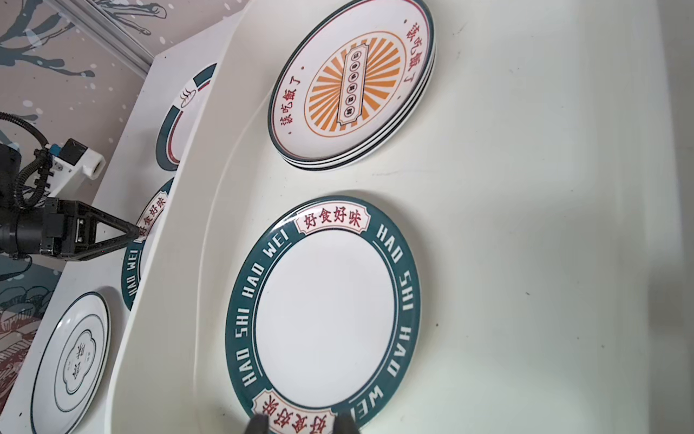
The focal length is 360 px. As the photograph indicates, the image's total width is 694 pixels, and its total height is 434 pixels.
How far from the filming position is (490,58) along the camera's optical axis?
313 millimetres

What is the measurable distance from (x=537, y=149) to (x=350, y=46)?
21.0cm

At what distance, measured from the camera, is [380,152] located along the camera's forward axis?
0.330 meters

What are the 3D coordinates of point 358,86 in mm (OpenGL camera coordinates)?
(9, 116, -353)

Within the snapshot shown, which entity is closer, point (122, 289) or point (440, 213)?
point (440, 213)

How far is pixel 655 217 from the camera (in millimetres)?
143

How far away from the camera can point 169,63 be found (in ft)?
2.243

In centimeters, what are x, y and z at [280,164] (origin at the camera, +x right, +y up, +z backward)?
(-7.3, 5.3, -38.4)

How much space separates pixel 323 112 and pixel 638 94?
251mm

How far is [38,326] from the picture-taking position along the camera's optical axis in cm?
61.6

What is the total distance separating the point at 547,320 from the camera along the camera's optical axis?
0.225m

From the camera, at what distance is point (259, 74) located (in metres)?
0.405

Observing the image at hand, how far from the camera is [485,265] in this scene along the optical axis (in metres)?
0.252

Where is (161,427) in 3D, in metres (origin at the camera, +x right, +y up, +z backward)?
(-0.147, -0.155, -0.270)

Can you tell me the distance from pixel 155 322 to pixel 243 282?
0.081 metres

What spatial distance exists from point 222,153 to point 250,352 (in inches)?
7.26

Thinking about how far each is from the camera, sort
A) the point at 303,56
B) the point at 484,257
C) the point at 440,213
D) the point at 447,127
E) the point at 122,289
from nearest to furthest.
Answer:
1. the point at 484,257
2. the point at 440,213
3. the point at 447,127
4. the point at 303,56
5. the point at 122,289

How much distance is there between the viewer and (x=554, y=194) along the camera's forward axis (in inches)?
9.82

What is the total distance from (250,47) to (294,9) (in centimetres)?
6.2

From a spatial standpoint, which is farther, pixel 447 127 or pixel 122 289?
pixel 122 289

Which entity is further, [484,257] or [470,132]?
[470,132]

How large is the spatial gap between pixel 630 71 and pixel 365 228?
173mm

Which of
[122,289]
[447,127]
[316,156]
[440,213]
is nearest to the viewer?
[440,213]
